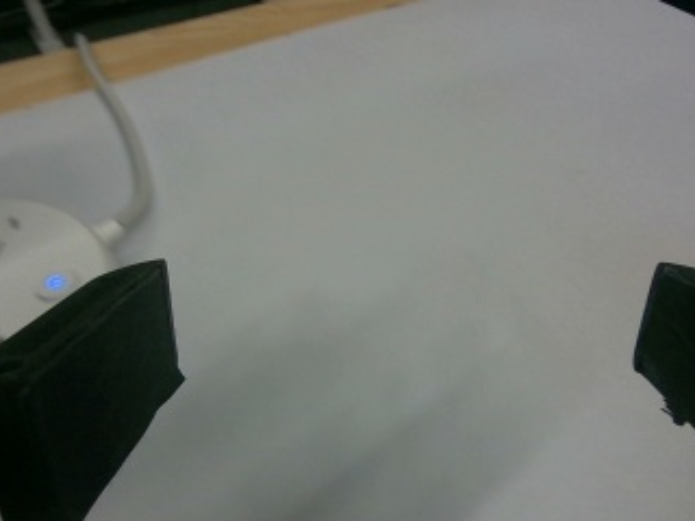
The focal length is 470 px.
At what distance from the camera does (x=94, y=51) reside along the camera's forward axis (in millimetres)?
391

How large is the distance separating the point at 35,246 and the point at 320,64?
0.811ft

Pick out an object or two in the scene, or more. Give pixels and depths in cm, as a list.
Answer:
- small blue light (53, 285): 19.8 cm

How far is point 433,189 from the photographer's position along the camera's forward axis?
29.3 cm

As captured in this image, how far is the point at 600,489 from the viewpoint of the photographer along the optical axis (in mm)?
191

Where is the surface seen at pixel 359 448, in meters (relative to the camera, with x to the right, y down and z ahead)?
(0.005, 0.078, 0.194)

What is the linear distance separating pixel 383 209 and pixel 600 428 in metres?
0.158

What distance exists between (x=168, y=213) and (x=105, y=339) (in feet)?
0.688

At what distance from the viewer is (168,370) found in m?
0.084

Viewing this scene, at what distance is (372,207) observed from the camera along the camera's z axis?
0.280 m

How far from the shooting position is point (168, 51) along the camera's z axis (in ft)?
1.301

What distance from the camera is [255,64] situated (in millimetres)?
363

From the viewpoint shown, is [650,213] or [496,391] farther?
[650,213]

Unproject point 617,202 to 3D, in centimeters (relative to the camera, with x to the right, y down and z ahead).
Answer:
(17.6, -3.7, 29.9)

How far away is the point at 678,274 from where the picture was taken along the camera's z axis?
7.6cm

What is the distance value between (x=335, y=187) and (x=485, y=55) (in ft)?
0.704

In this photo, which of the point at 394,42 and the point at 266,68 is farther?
the point at 394,42

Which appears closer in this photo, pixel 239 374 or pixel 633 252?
pixel 239 374
